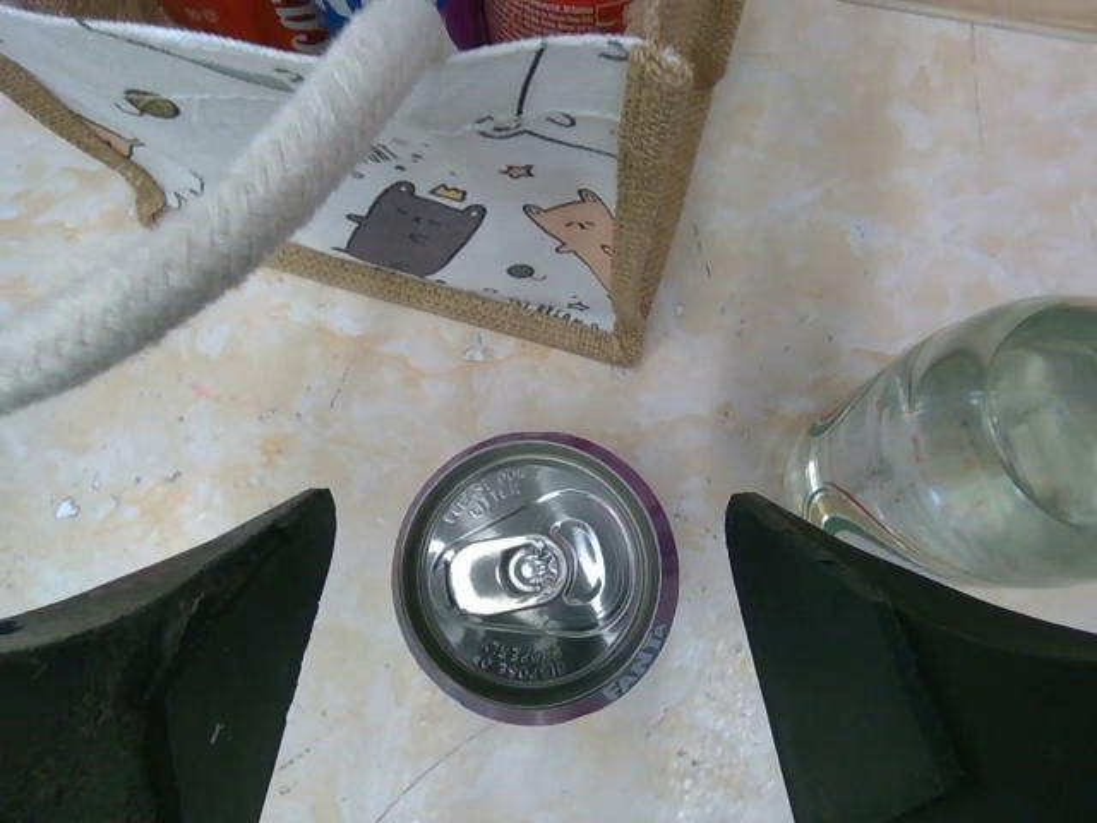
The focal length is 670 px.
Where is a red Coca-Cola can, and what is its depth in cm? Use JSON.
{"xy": [305, 33], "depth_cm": 24.7}
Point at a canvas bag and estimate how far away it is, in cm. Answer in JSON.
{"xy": [511, 206], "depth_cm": 18.9}
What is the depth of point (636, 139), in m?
0.140
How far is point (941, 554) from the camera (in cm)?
15.4
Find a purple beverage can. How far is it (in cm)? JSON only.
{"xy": [535, 566], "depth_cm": 13.8}
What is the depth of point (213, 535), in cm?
25.5
